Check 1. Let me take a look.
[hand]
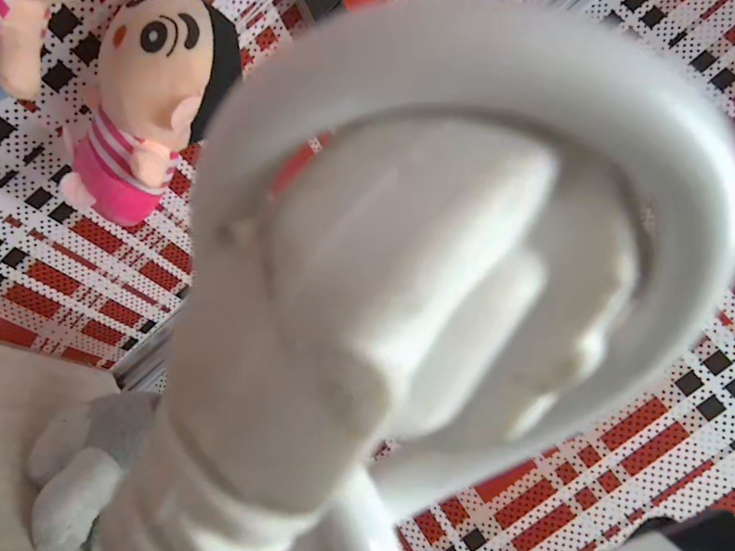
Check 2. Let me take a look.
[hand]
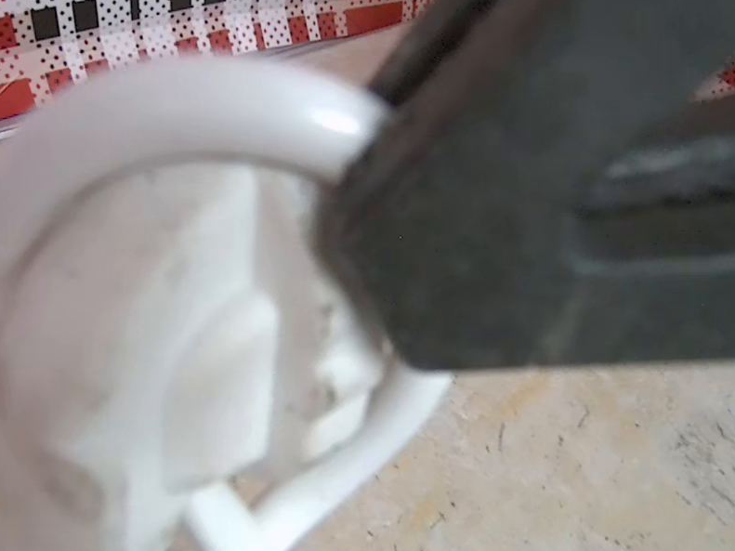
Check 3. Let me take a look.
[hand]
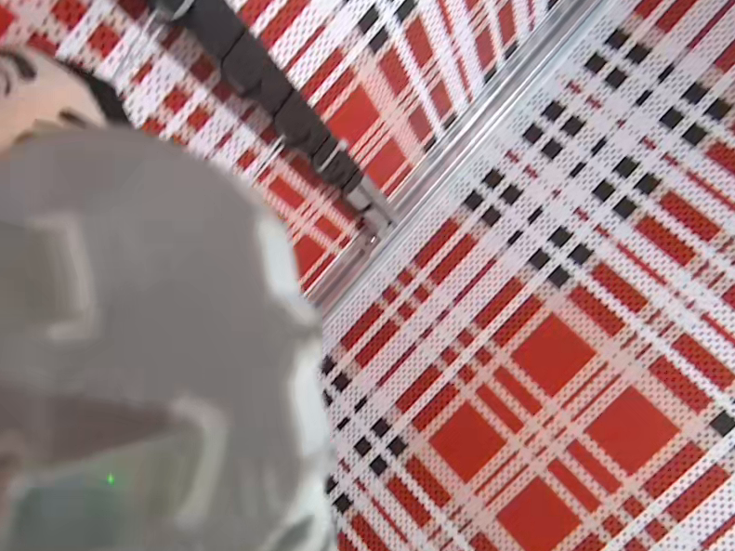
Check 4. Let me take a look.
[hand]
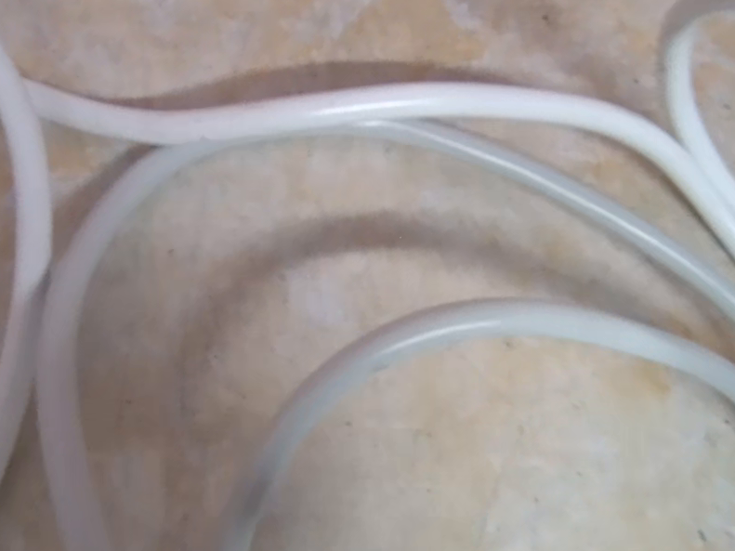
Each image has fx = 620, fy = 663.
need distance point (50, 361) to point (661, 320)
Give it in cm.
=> about 16.1 centimetres
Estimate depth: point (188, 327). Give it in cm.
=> about 14.2 centimetres
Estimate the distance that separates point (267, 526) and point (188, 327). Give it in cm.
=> about 4.6 centimetres
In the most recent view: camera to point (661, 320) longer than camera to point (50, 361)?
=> yes
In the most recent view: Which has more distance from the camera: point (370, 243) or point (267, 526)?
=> point (370, 243)
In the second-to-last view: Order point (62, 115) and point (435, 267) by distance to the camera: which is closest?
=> point (62, 115)
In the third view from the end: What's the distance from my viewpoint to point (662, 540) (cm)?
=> about 33.4 centimetres
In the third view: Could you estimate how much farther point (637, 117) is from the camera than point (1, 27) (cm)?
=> about 44.7 centimetres
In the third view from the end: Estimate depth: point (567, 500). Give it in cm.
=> about 33.7 centimetres
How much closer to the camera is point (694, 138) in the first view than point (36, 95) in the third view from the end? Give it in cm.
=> 42.1 centimetres
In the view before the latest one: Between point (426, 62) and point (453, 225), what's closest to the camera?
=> point (426, 62)
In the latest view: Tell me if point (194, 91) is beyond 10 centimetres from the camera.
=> yes
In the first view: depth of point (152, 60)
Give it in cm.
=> about 44.5 centimetres
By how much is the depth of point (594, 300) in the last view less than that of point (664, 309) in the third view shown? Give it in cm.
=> 56.6 centimetres
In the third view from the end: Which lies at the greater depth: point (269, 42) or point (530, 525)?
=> point (269, 42)
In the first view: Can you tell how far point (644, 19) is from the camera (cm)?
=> about 83.2 centimetres
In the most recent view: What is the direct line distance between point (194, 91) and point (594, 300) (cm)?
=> about 11.8 centimetres
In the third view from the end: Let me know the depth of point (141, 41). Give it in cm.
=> about 51.9 centimetres
